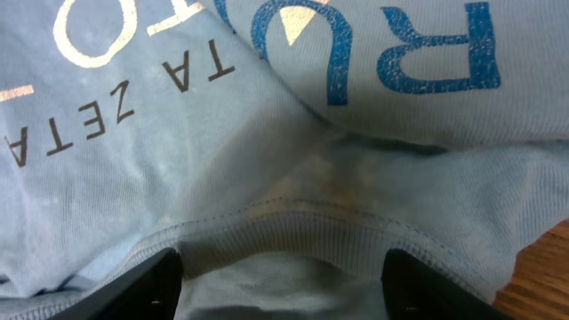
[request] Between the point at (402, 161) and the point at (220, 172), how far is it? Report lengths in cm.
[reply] 6.3 cm
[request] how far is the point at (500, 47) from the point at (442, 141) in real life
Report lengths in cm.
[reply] 3.1 cm
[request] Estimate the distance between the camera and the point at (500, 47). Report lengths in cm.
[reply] 8.3 cm
